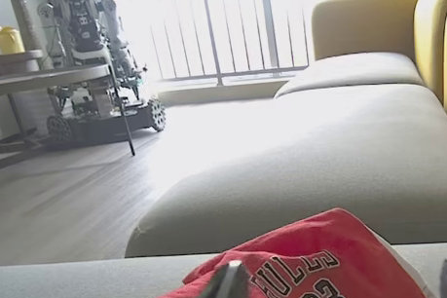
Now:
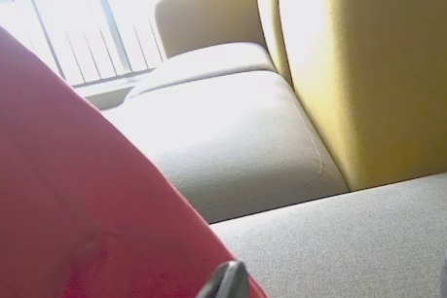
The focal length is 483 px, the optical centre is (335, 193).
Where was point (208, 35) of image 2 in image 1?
[360, 41]
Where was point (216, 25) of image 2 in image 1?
[369, 33]
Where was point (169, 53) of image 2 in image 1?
[319, 54]
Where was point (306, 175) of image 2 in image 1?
out of view
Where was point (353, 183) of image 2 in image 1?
out of view
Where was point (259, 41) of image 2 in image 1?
[409, 53]
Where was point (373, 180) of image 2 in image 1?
out of view
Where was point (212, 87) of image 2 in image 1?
[364, 94]
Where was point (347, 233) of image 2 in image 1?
out of view
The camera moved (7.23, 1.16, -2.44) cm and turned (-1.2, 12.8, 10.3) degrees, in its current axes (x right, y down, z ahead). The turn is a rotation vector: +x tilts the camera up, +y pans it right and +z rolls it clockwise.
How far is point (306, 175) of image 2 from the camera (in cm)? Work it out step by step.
Match in image 1: out of view, so can't triangulate
Depth ≈ 71.2 cm
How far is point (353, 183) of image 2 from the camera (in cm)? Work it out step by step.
Match in image 1: out of view, so can't triangulate
Depth ≈ 70.1 cm
